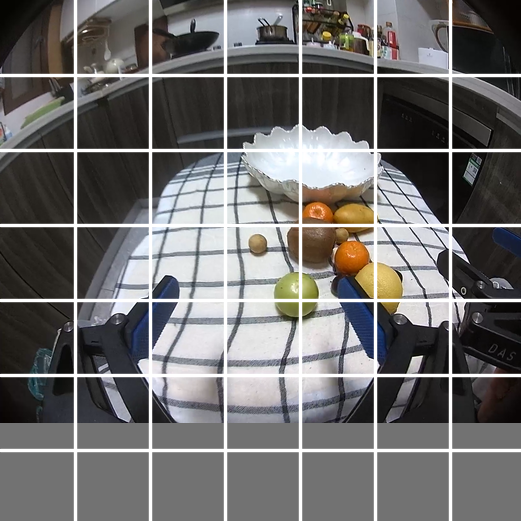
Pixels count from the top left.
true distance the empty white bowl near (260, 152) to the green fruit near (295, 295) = 13.2 inches
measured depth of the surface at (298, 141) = 19.0 inches
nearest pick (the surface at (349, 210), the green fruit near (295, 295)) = The green fruit near (295, 295)
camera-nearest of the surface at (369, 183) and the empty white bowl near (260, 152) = The surface at (369, 183)
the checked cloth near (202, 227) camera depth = 12.5 inches
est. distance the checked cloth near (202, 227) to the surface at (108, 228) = 33.6 inches
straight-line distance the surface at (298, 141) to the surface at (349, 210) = 10.6 inches
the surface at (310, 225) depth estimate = 9.5 inches
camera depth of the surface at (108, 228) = 32.2 inches
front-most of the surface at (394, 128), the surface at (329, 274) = The surface at (329, 274)
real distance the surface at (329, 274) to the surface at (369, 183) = 6.5 inches
